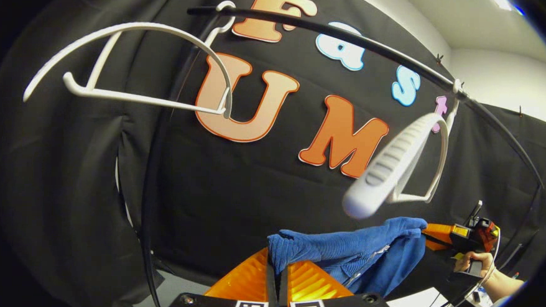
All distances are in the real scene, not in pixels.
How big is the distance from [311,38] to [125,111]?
0.74m

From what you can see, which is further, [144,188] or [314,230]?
[314,230]

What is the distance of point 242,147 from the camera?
674 millimetres

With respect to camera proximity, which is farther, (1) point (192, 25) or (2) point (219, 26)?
(1) point (192, 25)

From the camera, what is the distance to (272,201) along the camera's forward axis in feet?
2.53

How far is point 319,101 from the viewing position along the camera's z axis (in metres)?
0.66

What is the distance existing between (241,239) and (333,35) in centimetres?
91.4

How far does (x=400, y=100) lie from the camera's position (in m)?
0.74

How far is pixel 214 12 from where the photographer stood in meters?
0.21

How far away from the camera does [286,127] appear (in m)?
0.67

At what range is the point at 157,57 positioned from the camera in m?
0.53

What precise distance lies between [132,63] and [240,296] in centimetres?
77.7

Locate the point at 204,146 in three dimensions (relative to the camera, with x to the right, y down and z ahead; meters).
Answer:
(-0.240, -0.028, 0.663)

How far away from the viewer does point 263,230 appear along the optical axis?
0.82 metres

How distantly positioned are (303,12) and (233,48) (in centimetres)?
33.3

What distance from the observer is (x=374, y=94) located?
701 mm

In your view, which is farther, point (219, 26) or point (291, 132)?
point (291, 132)

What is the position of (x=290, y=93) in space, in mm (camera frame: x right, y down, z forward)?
(58, -228, 637)

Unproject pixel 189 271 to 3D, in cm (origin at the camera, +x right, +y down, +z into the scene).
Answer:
(-48.7, 76.5, 87.5)

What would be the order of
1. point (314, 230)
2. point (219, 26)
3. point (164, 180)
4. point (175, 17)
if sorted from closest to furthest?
point (219, 26) < point (175, 17) < point (164, 180) < point (314, 230)

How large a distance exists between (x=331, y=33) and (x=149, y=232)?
1.422 feet

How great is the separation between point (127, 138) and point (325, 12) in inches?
37.40

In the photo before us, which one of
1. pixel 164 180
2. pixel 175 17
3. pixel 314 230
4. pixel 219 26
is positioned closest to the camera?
pixel 219 26
